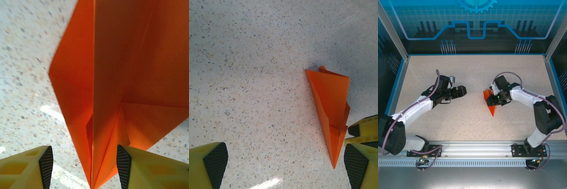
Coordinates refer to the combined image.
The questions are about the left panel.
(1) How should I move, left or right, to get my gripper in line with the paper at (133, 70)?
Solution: Right
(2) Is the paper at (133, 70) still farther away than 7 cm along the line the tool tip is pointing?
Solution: No
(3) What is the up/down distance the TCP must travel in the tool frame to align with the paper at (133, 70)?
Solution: 4.2 cm up
